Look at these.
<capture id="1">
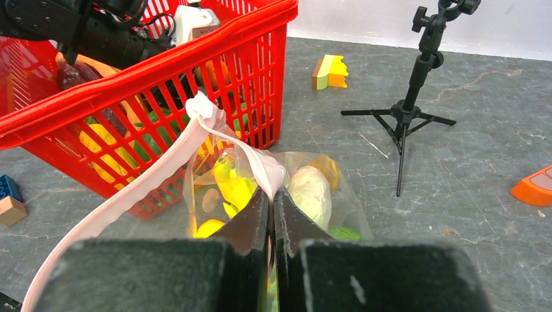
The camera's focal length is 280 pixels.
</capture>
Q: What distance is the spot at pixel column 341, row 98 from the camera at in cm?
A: 54.5 centimeters
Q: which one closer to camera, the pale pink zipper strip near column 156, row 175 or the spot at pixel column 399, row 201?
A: the pale pink zipper strip near column 156, row 175
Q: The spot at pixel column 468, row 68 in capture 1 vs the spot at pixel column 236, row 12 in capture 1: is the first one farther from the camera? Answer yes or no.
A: yes
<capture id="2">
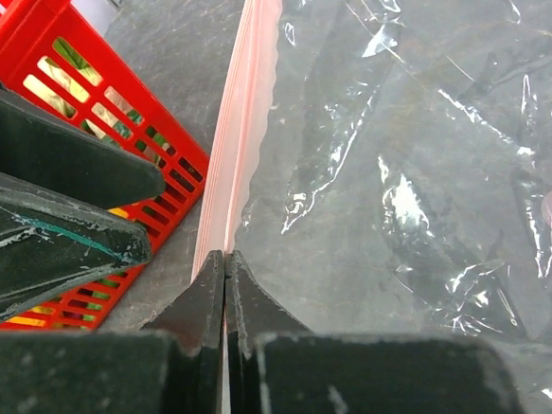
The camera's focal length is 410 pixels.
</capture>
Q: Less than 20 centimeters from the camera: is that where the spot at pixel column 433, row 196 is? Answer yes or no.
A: no
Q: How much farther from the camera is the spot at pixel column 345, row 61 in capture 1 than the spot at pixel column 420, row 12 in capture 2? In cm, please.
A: 22.5 centimeters
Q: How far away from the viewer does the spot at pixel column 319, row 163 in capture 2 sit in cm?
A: 37.3 centimeters
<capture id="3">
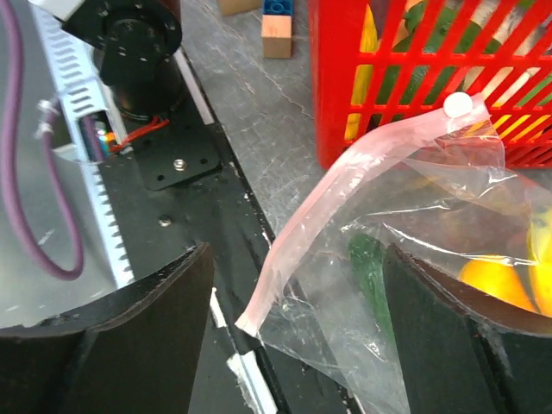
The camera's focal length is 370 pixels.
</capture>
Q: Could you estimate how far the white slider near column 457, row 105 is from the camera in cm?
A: 21.3 centimeters
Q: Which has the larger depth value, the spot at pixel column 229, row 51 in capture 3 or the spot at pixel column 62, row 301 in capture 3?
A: the spot at pixel column 229, row 51 in capture 3
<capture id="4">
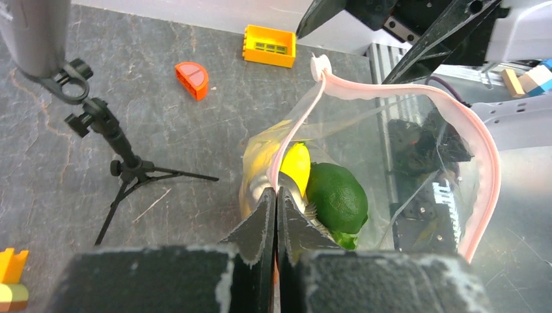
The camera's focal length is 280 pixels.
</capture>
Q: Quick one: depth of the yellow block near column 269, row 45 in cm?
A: 57.6 centimeters
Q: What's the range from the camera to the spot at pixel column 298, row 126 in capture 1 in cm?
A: 51.0 centimeters
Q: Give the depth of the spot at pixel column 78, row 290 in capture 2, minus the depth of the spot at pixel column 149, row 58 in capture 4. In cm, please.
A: -13.9 centimeters
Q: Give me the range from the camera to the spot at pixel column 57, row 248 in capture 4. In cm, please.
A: 36.7 centimeters
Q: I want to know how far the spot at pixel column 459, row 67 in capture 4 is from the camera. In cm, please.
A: 68.9 centimeters
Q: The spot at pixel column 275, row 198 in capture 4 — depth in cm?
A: 12.4 centimeters
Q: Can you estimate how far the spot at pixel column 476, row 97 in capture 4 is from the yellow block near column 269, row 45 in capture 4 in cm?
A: 49.9 centimeters
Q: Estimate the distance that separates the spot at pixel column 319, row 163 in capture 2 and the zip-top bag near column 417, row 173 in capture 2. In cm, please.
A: 8.6 centimeters
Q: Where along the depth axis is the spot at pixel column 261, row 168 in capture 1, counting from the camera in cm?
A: 12.7 centimeters
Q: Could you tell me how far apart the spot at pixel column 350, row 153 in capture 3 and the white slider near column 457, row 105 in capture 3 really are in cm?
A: 7.9 centimeters
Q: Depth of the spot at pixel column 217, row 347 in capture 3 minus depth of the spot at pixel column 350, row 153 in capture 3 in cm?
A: 9.6 centimeters
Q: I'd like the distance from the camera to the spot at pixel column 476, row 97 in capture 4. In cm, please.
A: 65.7 centimeters
